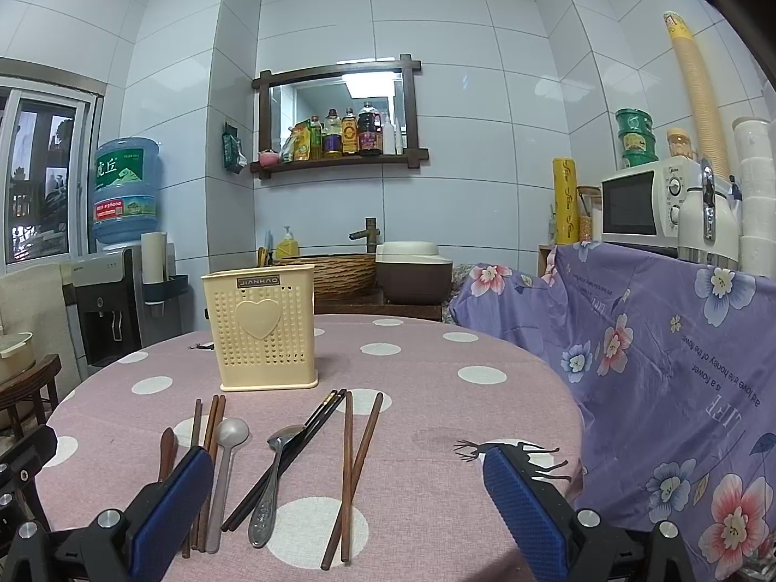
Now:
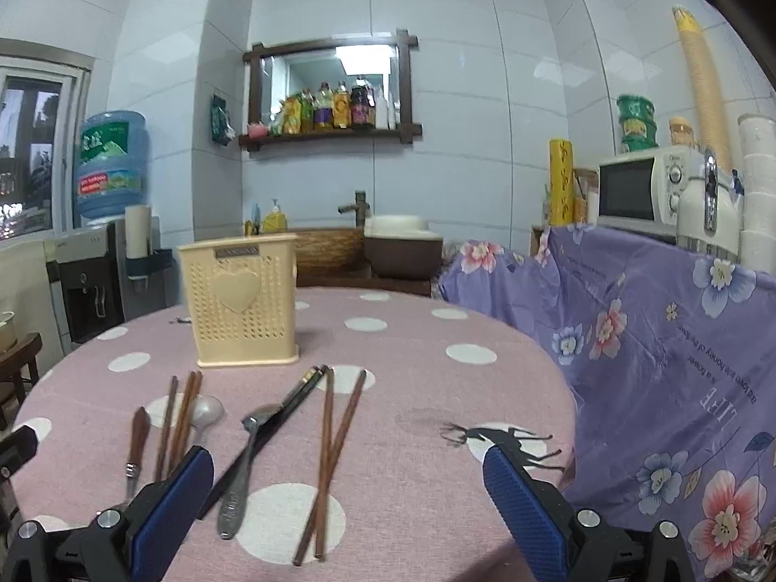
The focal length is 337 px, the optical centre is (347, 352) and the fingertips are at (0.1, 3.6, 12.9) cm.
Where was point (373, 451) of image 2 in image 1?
[392, 466]
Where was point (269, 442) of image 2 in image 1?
[294, 460]
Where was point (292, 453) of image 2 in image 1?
[316, 470]
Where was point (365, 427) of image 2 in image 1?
[384, 445]
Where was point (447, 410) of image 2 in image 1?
[460, 428]
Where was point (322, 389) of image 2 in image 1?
[341, 411]
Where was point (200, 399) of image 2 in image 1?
[226, 421]
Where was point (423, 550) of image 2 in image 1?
[440, 553]
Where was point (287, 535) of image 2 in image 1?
[315, 543]
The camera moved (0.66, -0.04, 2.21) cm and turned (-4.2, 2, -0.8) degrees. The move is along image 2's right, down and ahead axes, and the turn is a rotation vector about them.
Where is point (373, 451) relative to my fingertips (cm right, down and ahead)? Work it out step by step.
In image 1: (392, 466)
Lens distortion: too large to triangulate
Depth by eye ≈ 25.6 cm
Right of the camera ≈ 2.0 cm
Down from the camera ≈ 7.8 cm
Offset = (right, down, depth) − fingertips = (2.0, 7.8, 25.6) − (0.1, 3.6, 12.9) = (1.9, 4.2, 12.7) cm
Between the fingers? no
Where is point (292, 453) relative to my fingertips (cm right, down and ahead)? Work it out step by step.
In image 1: (316, 470)
Lens distortion: too large to triangulate
Depth by eye ≈ 25.2 cm
Right of the camera ≈ -4.3 cm
Down from the camera ≈ 8.0 cm
Offset = (right, down, depth) − fingertips = (-4.3, 8.0, 25.2) − (0.1, 3.6, 12.9) = (-4.4, 4.4, 12.3) cm
Between the fingers? no
